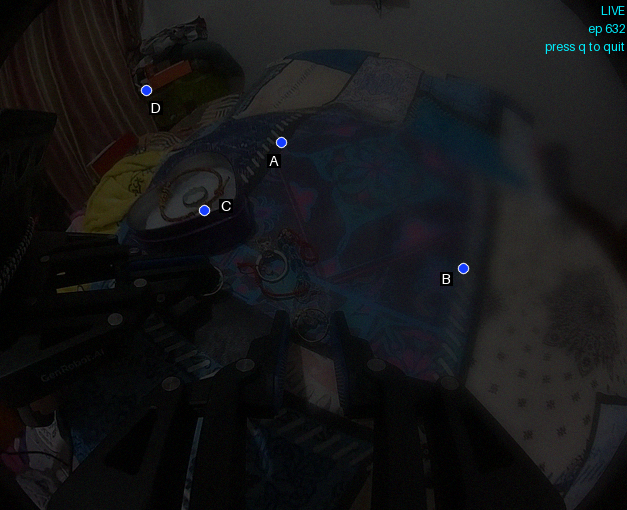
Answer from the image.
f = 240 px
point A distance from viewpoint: 22.0 cm
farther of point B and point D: Point D
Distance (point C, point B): 18.7 cm
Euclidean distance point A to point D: 167.9 cm
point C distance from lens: 16.3 cm
